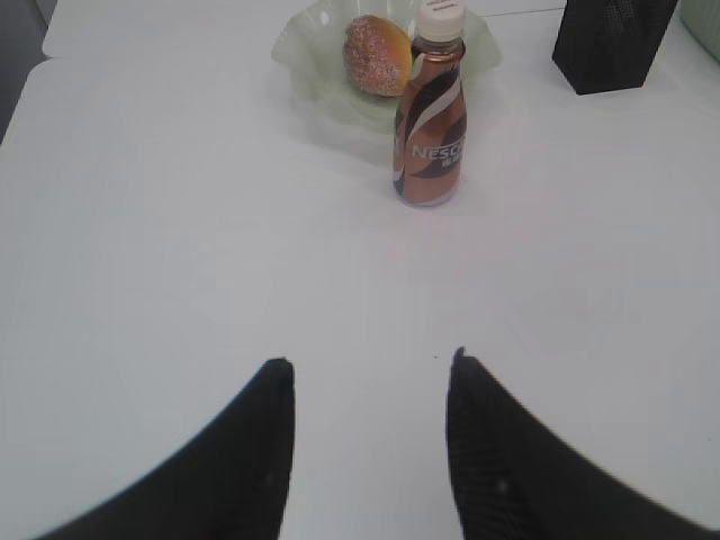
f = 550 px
1. Work out how far the spot at pixel (214, 34) is from the spot at pixel (59, 57).
Options: 20.3 inches | 6.9 inches | 9.9 inches | 14.2 inches
6.9 inches
2. Estimate how far from the lens the spot at pixel (507, 155) is.
Options: 7.3 inches | 4.4 inches | 20.3 inches | 12.2 inches
20.3 inches
3. What's the distance from my viewpoint to the spot at pixel (170, 198)?
Options: 28.3 inches | 13.2 inches | 19.3 inches
19.3 inches
